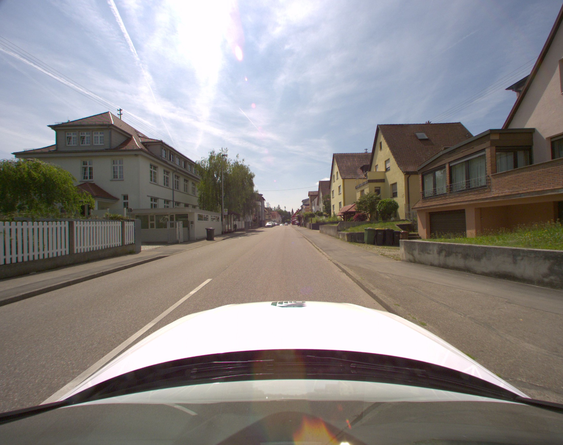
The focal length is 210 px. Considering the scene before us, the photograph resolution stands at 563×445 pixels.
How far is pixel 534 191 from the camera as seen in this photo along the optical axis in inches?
297

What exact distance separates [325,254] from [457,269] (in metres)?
4.57

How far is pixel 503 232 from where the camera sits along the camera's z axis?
19.0 ft

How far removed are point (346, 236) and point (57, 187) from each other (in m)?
14.4

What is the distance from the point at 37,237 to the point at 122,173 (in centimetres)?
1865

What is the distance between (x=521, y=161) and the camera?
946 centimetres

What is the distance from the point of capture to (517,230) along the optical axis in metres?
5.61

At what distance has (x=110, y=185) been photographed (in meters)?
20.0

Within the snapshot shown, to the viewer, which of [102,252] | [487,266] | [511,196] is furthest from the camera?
[102,252]

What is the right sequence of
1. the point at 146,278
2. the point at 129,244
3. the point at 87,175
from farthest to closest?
the point at 87,175 → the point at 129,244 → the point at 146,278

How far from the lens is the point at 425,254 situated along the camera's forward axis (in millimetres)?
6165

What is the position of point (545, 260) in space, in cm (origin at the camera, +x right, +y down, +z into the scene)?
(488, 73, 395)

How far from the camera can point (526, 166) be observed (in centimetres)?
783

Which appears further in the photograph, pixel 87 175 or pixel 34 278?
pixel 87 175

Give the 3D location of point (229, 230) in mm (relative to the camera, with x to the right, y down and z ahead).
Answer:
(-7703, 1221, 29228)

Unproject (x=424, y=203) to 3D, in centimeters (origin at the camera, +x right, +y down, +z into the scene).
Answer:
(890, -110, 1348)

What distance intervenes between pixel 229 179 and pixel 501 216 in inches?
1020

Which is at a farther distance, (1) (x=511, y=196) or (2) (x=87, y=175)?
(2) (x=87, y=175)

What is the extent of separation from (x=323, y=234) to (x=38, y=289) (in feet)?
55.4

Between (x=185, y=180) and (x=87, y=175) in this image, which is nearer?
(x=87, y=175)

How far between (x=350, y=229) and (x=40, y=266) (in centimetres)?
1499

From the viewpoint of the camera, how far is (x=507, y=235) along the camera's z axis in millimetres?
5582

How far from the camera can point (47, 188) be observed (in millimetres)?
8411
